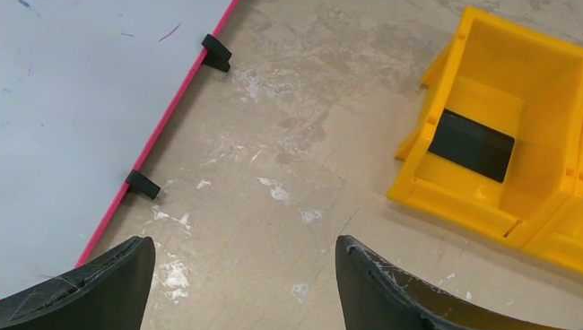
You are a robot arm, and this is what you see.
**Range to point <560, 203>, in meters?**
about 0.309 meters

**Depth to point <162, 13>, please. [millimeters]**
about 341 millimeters

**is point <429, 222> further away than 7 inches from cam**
yes

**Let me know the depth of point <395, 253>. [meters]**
about 0.357 meters

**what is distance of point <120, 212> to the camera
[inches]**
about 13.5 inches

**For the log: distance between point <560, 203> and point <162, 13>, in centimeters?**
about 36.4 centimeters

